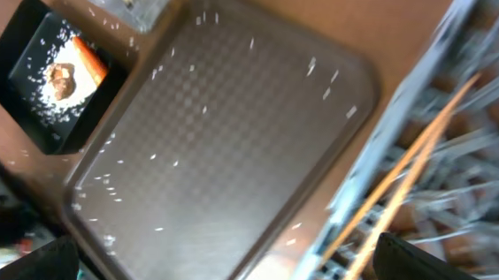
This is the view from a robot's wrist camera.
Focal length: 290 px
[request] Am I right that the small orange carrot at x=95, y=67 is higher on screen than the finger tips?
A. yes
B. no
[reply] A
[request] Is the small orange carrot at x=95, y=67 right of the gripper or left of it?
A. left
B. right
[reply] A
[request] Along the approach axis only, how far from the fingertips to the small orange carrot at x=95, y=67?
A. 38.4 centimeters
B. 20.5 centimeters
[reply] A
